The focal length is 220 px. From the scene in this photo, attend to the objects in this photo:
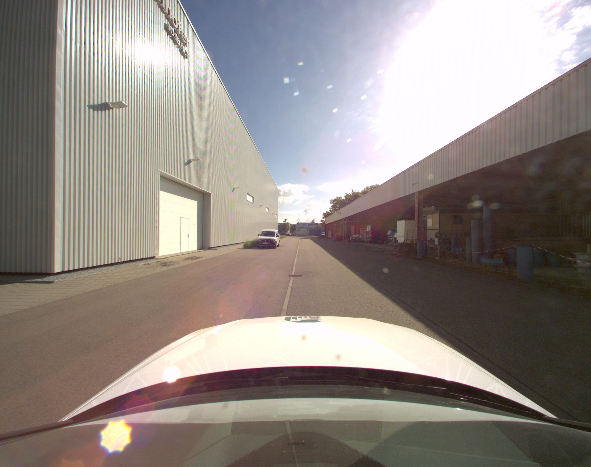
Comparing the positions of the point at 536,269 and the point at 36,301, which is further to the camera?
the point at 536,269

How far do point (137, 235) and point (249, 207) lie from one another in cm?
2094

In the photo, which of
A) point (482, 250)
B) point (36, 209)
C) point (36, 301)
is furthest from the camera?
point (482, 250)

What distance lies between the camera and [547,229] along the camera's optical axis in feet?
47.3

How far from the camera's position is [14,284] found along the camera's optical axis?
580 cm

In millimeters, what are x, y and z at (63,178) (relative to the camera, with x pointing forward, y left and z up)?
(6649, 7084, 1585)

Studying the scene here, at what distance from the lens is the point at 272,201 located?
53.9 m

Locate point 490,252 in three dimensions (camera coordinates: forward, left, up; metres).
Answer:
(9.38, -8.09, -0.83)

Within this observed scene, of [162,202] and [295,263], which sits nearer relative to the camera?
[295,263]

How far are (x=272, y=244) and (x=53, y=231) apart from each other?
1447 centimetres

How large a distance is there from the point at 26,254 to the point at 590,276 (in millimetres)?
16263

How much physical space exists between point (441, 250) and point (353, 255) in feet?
15.3

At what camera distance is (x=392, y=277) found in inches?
283

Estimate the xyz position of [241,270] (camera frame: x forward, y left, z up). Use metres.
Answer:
(8.83, 2.34, -1.51)

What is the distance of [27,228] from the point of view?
21.3 ft

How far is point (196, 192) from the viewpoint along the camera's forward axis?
16405 mm

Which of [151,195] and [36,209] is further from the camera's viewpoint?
[151,195]

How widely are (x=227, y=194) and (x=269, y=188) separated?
92.2 feet

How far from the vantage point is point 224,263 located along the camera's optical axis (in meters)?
10.5

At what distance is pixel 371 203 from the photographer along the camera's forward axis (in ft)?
74.3

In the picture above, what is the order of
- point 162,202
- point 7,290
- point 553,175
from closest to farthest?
1. point 7,290
2. point 162,202
3. point 553,175

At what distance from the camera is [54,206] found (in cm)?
646

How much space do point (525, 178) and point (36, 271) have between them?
81.0 ft
